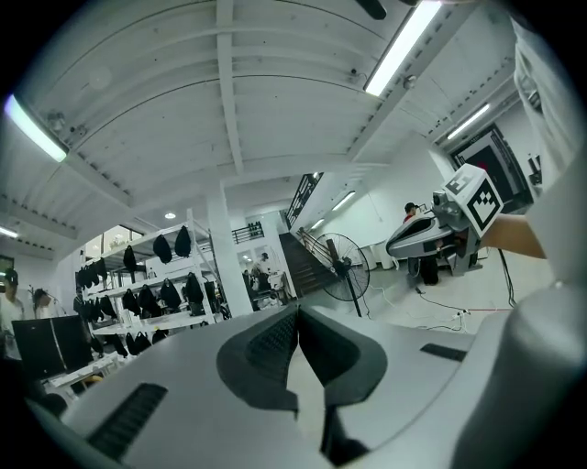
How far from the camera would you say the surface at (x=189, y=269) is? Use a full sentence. In camera coordinates, the surface at (x=189, y=269) has a depth of 1.04 m.
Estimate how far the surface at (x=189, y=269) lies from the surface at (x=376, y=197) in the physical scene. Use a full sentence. The segment joining the surface at (x=376, y=197) and the surface at (x=189, y=269) has a length of 4.07 m.
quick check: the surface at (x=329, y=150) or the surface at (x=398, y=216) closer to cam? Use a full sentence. In the comparison between the surface at (x=329, y=150) and the surface at (x=398, y=216), the closer to the camera is the surface at (x=329, y=150).
